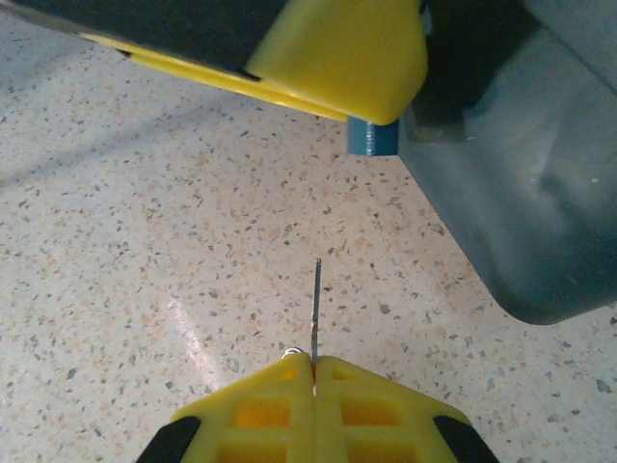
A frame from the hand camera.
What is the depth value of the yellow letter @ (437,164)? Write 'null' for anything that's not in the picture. null
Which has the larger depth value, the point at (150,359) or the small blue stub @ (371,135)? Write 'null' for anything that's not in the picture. The point at (150,359) sits farther back.
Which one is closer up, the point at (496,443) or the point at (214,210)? The point at (496,443) is in front.
